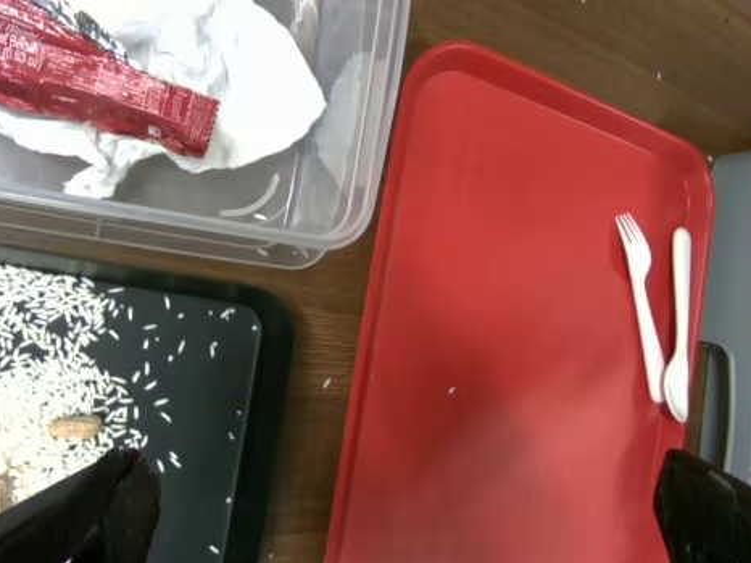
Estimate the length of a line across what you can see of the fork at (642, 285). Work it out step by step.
True size ≈ 13.3 cm
Edge pixels: (629, 215), (661, 378)
Size in the image = √((661 - 629)² + (378 - 215)²) = 166 px
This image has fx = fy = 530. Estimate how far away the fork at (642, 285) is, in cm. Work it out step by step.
Distance from the camera = focal length · true size / size in the image = 530 · 13.3 / 166 = 42.5 cm
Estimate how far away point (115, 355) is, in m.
0.259
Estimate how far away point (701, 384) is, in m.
0.451
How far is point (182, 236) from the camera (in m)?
0.273
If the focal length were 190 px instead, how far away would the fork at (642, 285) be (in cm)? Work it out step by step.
Distance from the camera = focal length · true size / size in the image = 190 · 13.3 / 166 = 15.2 cm
